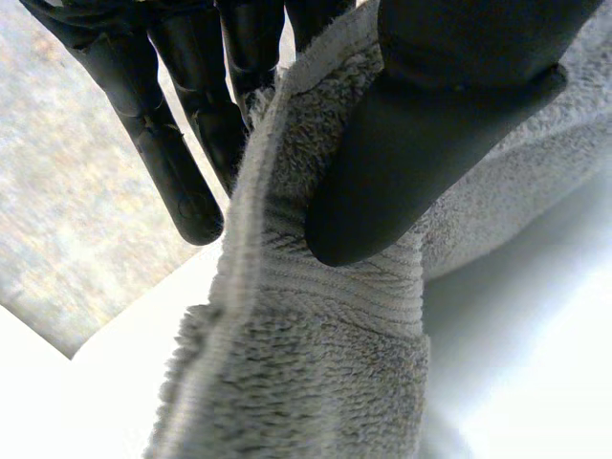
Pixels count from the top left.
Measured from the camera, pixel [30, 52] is 56.0 centimetres away.
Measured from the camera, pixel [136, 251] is 68.0 centimetres away.
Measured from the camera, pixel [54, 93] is 58.2 centimetres away.
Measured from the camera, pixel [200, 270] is 65.3 centimetres away.
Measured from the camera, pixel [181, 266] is 71.5 centimetres away.
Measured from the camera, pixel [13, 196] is 59.1 centimetres away.
